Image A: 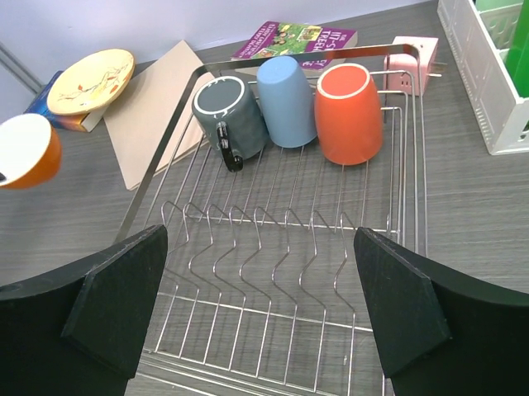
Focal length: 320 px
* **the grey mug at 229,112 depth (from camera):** 406 mm
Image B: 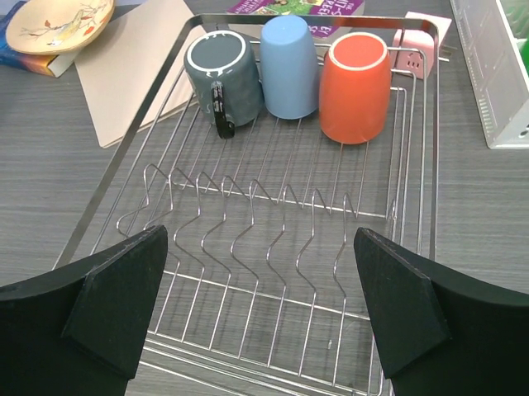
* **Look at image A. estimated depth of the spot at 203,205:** 483 mm
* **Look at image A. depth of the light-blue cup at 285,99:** 400 mm
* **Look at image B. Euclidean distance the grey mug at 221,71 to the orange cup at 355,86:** 148 mm
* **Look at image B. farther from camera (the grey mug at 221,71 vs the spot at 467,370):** The grey mug at 221,71
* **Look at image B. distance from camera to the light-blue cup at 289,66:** 365 mm
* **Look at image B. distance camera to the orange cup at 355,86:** 326 mm
